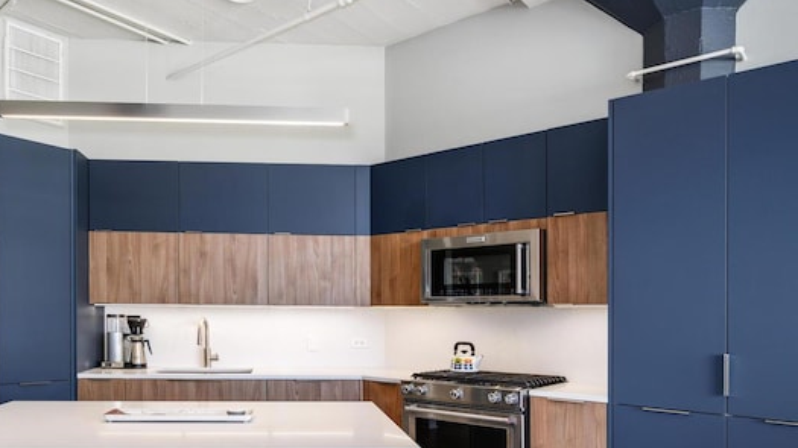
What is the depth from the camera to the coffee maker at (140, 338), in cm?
501.0
